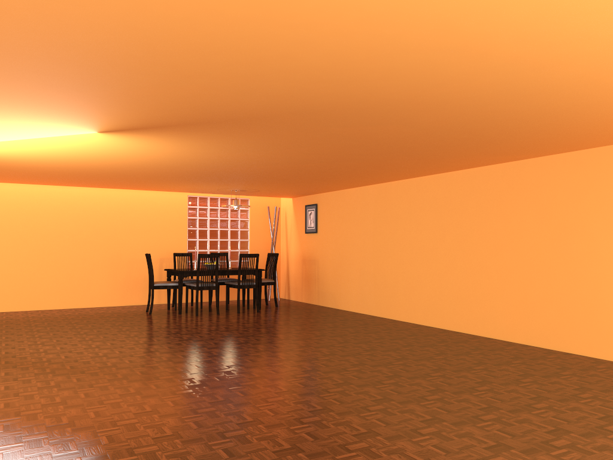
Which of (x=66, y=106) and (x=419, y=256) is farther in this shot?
(x=419, y=256)

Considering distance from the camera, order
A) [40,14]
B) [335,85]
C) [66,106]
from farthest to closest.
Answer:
1. [66,106]
2. [335,85]
3. [40,14]

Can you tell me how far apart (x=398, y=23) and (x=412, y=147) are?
2482mm

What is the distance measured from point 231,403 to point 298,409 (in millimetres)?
396

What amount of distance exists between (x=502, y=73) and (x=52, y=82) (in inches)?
86.5

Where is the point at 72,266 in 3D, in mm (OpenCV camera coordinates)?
(-3369, 522, 7650)

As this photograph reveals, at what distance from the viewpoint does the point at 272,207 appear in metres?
9.25

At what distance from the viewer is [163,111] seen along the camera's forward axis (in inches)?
126

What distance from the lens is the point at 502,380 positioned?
359cm

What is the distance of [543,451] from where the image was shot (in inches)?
91.8

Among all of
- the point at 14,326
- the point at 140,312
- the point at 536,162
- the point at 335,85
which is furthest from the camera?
the point at 140,312

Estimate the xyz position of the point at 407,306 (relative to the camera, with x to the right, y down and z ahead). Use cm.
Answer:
(121, 91, 635)

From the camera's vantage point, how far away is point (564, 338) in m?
4.56

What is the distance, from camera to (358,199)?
23.9 feet

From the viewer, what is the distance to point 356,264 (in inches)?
287

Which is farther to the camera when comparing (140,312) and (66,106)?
(140,312)

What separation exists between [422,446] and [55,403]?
2.06 metres

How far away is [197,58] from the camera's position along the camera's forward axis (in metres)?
2.31

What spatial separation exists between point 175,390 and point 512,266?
3.34 meters

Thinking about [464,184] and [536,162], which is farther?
[464,184]

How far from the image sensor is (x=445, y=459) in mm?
2246

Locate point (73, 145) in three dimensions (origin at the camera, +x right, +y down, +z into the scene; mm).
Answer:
(-1900, -685, 4325)

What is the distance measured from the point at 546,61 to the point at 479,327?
356 centimetres
